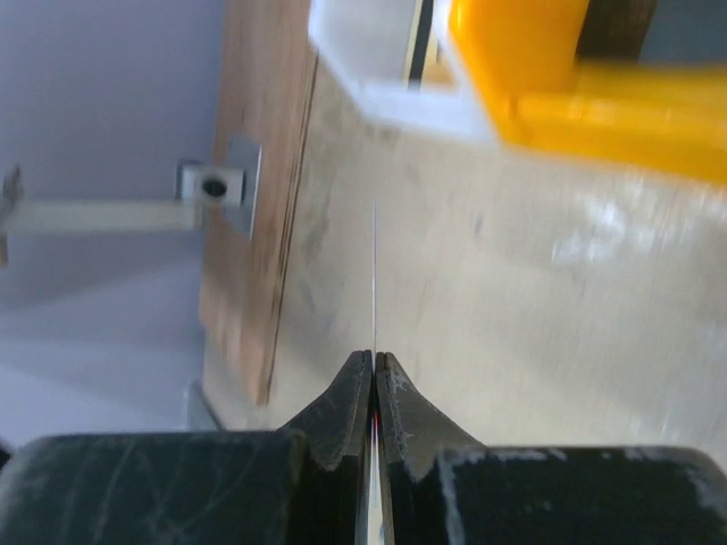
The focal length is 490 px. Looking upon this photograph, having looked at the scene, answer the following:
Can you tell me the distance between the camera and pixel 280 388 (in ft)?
1.704

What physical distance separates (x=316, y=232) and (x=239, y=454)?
412mm

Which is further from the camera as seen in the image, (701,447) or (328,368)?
(328,368)

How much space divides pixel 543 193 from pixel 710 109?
9.9 centimetres

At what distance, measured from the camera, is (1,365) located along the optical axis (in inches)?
25.57

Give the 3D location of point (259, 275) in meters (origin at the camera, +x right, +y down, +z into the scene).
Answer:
(-0.108, 0.003, 0.520)

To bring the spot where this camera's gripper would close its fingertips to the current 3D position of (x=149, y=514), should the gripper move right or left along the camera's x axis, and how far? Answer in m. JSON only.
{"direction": "left", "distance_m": 0.017}

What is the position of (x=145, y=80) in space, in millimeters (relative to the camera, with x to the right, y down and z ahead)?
(-263, -233, 605)

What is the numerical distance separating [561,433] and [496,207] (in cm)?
12.3

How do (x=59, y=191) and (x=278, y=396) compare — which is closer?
(x=278, y=396)

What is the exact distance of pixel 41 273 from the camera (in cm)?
63.9

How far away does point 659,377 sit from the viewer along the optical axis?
20.2 centimetres

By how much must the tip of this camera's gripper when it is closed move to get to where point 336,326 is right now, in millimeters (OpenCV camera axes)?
(-26, 17, 271)

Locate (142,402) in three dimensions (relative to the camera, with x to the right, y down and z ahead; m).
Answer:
(-0.342, 0.202, 0.770)

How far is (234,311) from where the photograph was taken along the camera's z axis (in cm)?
58.5

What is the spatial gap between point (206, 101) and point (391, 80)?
0.411 metres

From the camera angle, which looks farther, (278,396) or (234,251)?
(234,251)

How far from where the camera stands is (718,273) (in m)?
0.183

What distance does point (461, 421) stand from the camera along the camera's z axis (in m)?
0.300

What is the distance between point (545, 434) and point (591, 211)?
4.54 inches

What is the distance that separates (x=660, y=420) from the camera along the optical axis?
202mm

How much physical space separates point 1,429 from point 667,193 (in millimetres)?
820

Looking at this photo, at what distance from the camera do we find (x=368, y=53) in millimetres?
295

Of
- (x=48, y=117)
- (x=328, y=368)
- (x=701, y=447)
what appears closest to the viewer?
(x=701, y=447)

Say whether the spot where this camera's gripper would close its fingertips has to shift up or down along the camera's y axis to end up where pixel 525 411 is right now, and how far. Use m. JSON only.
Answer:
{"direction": "down", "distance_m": 0.046}

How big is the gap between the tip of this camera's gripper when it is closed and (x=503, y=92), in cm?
12.6

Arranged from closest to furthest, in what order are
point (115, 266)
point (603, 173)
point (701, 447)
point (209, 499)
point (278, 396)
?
point (209, 499), point (701, 447), point (603, 173), point (278, 396), point (115, 266)
